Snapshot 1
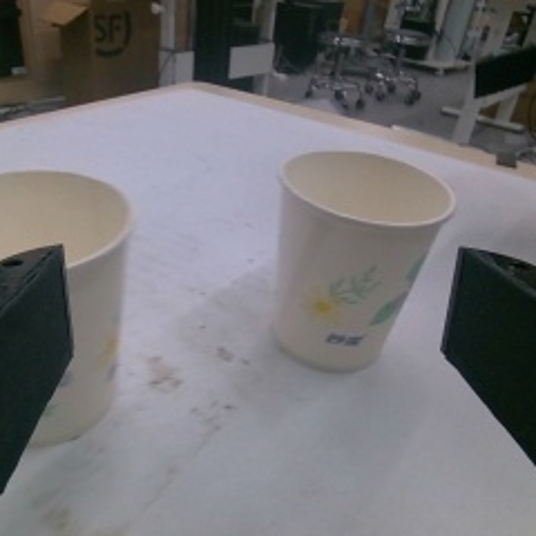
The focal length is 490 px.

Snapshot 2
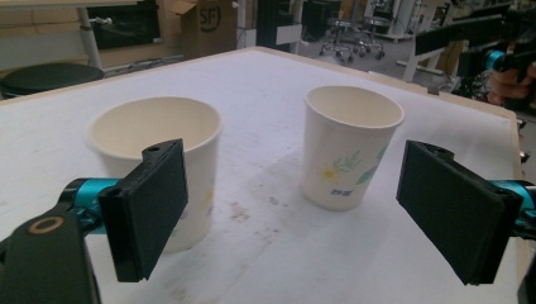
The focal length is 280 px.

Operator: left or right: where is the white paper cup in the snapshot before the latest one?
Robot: right
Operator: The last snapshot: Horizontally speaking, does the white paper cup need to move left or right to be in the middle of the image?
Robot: left
